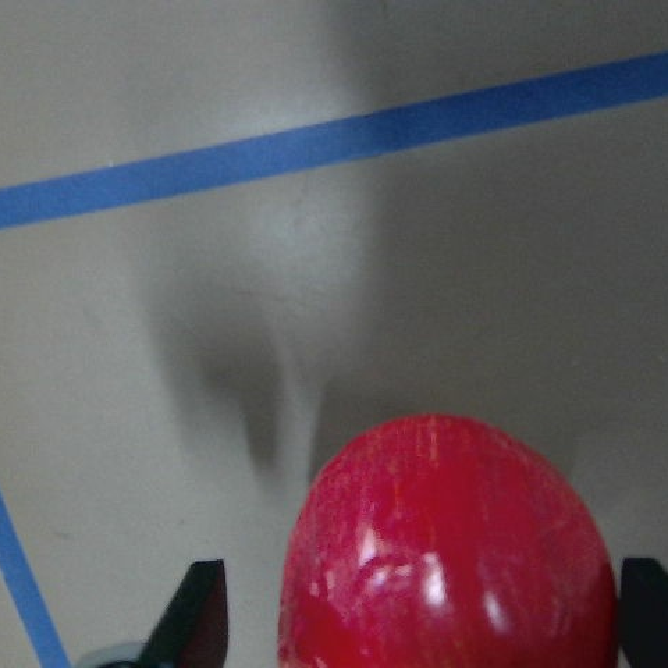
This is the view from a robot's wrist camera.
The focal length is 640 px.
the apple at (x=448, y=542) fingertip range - 3.5 centimetres.
